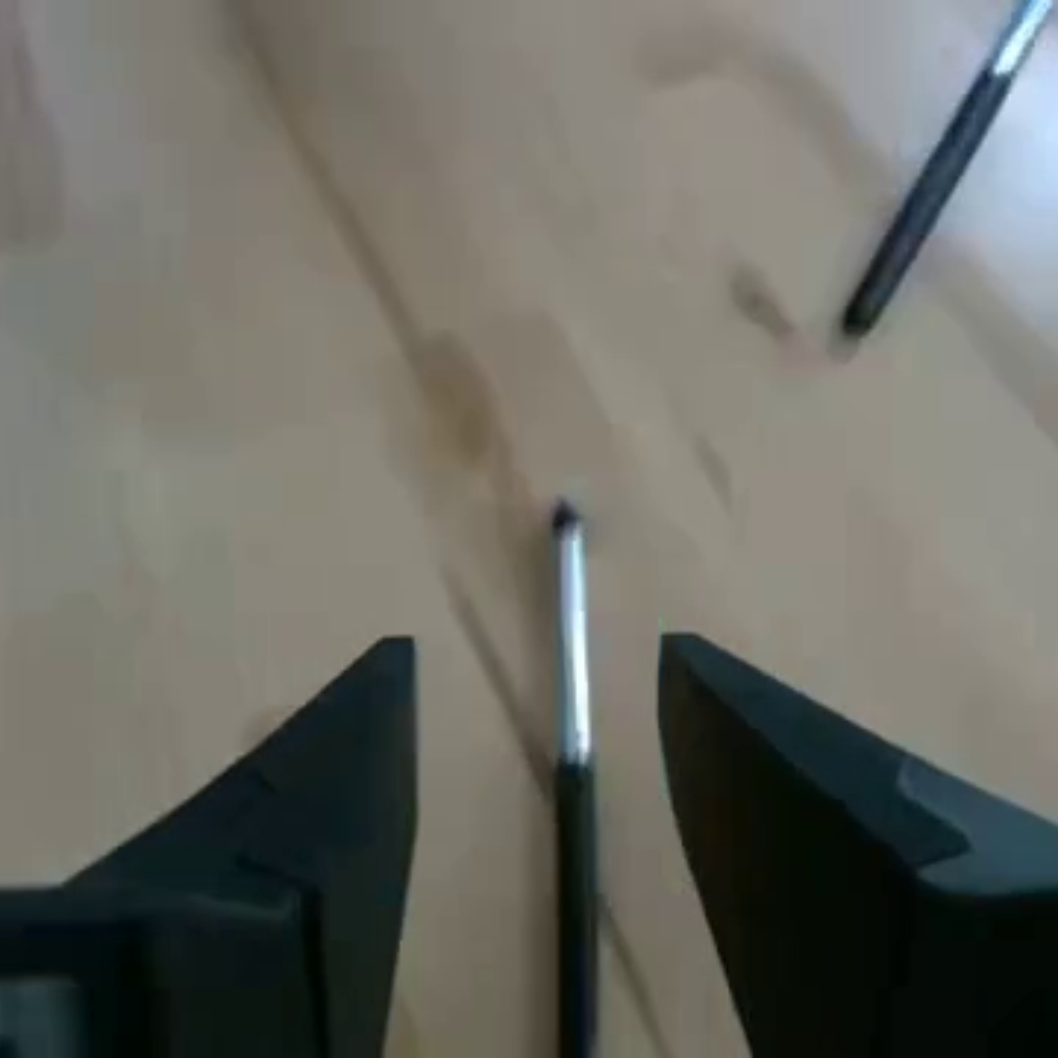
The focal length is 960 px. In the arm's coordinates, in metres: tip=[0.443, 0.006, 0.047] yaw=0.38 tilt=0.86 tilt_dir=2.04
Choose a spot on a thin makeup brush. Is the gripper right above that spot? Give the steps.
Thin makeup brush: pixel (574, 677)
Going straight down, the gripper lands at: (562, 788)
Gap right in the image ~ 0.002 m
Gap up in the image ~ 0.019 m
Image right, in the arm's axes = (cos(yaw), sin(yaw)) = (cos(0.38), sin(0.38)) = (0.929, 0.371)
Image up, in the arm's axes = (-sin(yaw), cos(yaw)) = (-0.371, 0.929)
Move = gap right * image right + gap up * image up = 0.002 * (0.929, 0.371) + 0.019 * (-0.371, 0.929) = (-0.005, 0.018) m
Target = tip + move = (0.443, 0.006) + (-0.005, 0.018) = (0.438, 0.024) m
Length of the move = sqrt((-0.005)**2 + 0.018**2) = 0.019 m
Lined up (within 0.02 m)? 0.019 < 0.02, so yes
